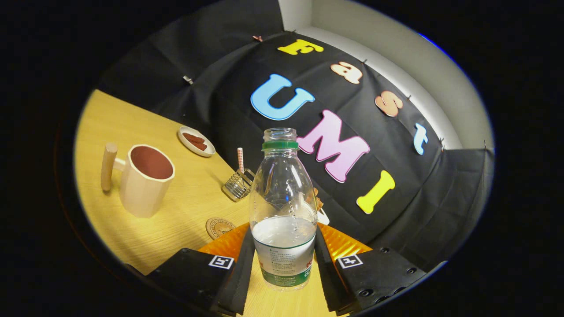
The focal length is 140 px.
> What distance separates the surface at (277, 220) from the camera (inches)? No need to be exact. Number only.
4
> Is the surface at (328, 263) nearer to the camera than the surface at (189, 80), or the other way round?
surface at (328, 263)
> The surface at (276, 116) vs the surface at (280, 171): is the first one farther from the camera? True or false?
True.
